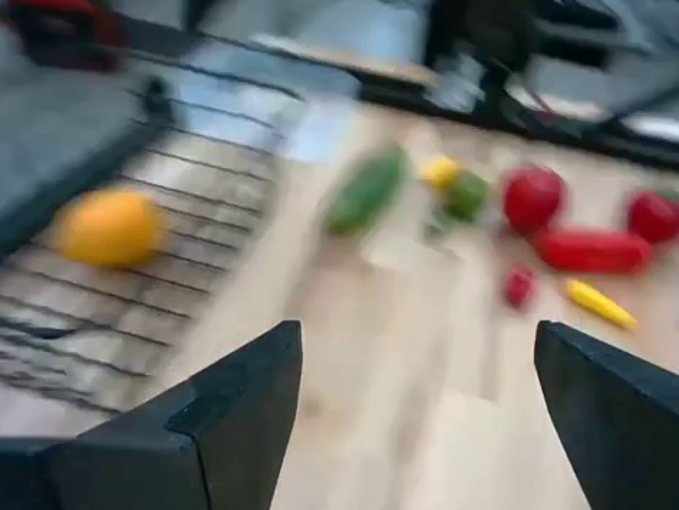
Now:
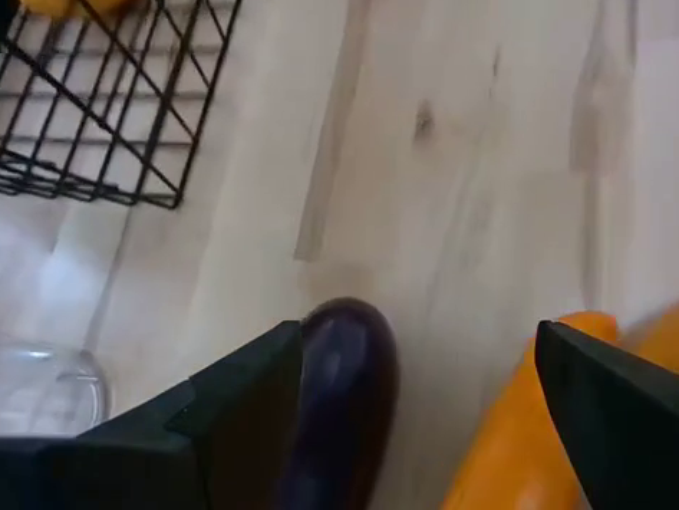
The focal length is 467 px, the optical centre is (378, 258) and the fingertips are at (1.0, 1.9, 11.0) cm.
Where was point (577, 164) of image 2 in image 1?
[393, 456]
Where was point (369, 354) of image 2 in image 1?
out of view
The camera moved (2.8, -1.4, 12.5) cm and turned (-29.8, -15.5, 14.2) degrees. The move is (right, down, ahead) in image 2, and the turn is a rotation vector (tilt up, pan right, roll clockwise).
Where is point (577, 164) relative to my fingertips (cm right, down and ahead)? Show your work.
Same point in image 1: (393, 456)
Lens distortion: small
With the camera's turn undone = (393, 456) rotated by (29.8, 15.5, -14.2) degrees = (538, 181)
Shift in x = 538 - 577 = -39 px
Pixels from centre = 538 - 378 = 160 px
Depth = (focal length * move right - pixels from centre * move ahead) / shift = (467 * 2.8 - 160 * 12.5) / (-39) = (1307.6 - 2000) / (-39) = -692.4 / (-39) = 17.8 cm
Right of the camera = (x - centre x) * depth / focal length = (577 - 378) * 17.8 / 467 = 7.6 cm
Down from the camera = (y - centre y) * depth / focal length = (164 - 258) * 17.8 / 467 = -3.6 cm
From the fingertips = (right, down, depth) - fingertips = (7.6, -3.6, 17.8) - (1.0, 1.9, 11.0) = (6.6, -5.5, 6.8) cm
Would the fingertips close on that exact spot? no
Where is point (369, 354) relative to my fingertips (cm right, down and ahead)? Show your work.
Same point in image 1: out of view, so can't triangulate
Depth ≈ 15.2 cm
Right of the camera = (x - centre x) * depth / focal length = (369 - 378) * 15.2 / 467 = -0.3 cm
Down from the camera = (y - centre y) * depth / focal length = (354 - 258) * 15.2 / 467 = 3.1 cm
From the fingertips = (right, down, depth) - fingertips = (-0.3, 3.1, 15.2) - (1.0, 1.9, 11.0) = (-1.3, 1.2, 4.2) cm
Would the fingertips close on that exact spot? no
